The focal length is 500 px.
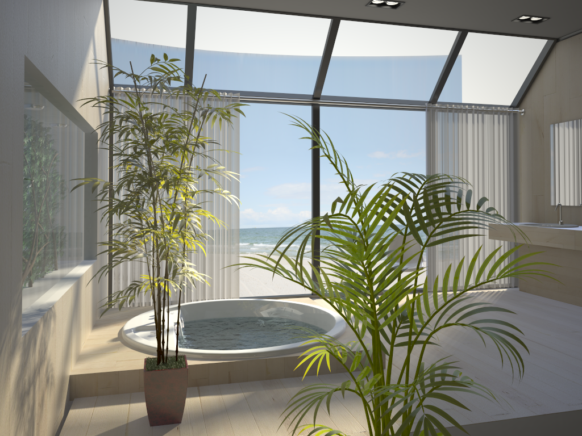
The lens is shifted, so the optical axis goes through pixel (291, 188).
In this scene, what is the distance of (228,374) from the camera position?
288cm

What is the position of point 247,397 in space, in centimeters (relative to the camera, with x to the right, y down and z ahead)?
(-23, 112, 267)

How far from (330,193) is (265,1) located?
11.7m

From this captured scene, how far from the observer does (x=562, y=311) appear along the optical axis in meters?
4.69

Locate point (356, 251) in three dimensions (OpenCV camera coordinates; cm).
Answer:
(16, 15, 121)

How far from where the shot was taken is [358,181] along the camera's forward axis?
15.9m

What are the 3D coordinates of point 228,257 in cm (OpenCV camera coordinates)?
(-62, 69, 498)

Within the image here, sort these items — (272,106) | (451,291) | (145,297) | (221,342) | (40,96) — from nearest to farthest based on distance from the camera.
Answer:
(40,96) → (221,342) → (145,297) → (451,291) → (272,106)

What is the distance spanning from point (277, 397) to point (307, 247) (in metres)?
13.1

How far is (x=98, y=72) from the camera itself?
3889 millimetres

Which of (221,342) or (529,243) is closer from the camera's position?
(221,342)

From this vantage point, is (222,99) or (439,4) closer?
(439,4)

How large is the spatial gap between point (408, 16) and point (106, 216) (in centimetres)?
333

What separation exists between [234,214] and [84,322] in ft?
6.67

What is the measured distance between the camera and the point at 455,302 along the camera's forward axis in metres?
1.46

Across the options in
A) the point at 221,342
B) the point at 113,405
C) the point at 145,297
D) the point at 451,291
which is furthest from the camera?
the point at 451,291

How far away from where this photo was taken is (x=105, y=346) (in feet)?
10.4

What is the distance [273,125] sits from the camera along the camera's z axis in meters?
15.7

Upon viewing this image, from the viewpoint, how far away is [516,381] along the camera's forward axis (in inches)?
115

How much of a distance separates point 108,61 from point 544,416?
4264 mm

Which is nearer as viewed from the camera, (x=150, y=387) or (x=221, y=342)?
(x=150, y=387)

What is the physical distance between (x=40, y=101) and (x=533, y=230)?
453cm

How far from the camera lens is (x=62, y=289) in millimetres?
2615
